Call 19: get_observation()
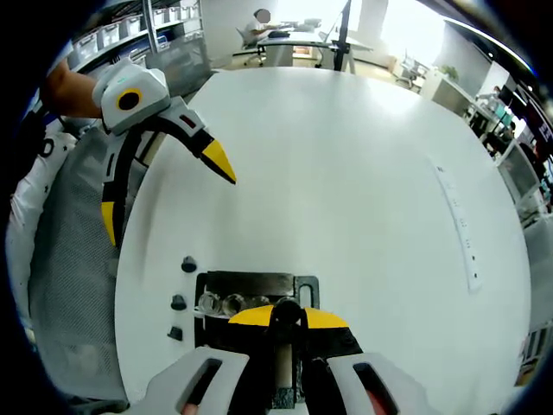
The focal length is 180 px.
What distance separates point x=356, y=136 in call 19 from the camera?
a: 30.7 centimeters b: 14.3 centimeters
a: 30.7 centimeters
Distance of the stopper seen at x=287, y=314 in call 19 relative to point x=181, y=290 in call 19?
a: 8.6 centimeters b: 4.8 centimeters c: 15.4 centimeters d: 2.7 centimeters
c: 15.4 centimeters
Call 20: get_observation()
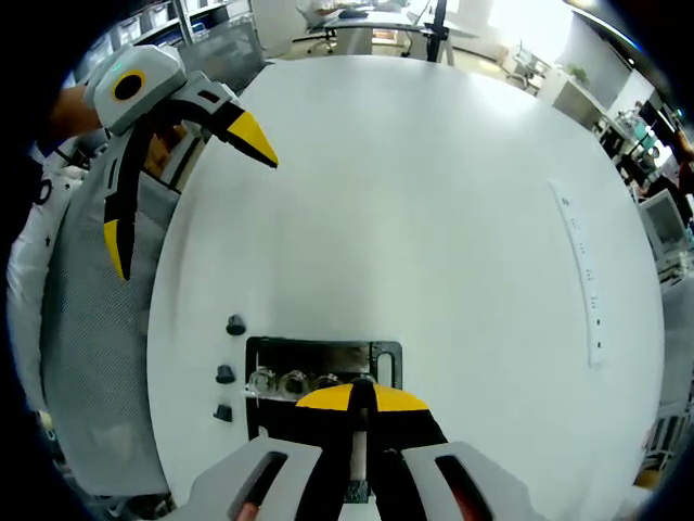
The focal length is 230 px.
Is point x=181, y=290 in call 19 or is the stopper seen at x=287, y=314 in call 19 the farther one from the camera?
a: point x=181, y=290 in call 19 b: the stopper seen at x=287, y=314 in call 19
a: point x=181, y=290 in call 19
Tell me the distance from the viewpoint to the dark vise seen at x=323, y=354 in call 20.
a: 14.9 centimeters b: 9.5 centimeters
a: 14.9 centimeters
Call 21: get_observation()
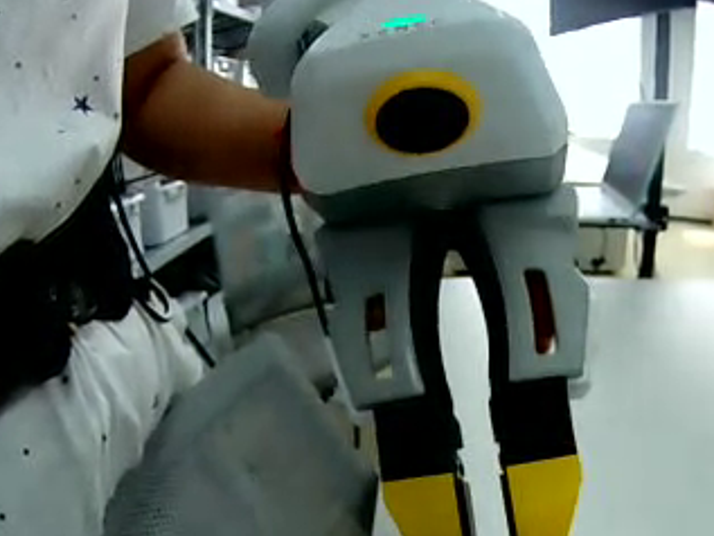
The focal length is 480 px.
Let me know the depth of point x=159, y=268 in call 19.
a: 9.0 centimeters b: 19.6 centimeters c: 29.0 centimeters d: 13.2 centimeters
b: 19.6 centimeters
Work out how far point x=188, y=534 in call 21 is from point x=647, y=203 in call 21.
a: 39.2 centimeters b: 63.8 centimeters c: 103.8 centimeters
c: 103.8 centimeters
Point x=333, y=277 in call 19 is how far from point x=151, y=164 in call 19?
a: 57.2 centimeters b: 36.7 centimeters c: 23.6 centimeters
b: 36.7 centimeters
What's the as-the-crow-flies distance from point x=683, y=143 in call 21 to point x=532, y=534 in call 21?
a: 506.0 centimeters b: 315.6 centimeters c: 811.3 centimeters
a: 506.0 centimeters
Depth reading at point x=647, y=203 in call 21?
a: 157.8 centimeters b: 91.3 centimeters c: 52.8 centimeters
b: 91.3 centimeters
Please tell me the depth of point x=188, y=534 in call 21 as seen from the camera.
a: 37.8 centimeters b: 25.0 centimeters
b: 25.0 centimeters
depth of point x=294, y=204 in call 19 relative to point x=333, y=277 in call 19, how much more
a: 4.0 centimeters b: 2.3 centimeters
a: 4.0 centimeters
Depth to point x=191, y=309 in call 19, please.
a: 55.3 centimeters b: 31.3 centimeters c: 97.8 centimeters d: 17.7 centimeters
d: 17.7 centimeters
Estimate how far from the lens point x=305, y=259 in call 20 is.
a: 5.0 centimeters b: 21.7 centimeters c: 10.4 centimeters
b: 21.7 centimeters
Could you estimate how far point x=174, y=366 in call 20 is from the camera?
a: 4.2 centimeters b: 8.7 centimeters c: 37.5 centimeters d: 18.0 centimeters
d: 18.0 centimeters
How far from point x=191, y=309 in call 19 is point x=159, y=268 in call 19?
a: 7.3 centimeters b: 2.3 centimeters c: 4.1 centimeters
a: 7.3 centimeters
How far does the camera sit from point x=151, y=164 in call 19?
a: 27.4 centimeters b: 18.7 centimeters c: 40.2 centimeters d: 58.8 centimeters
a: 27.4 centimeters
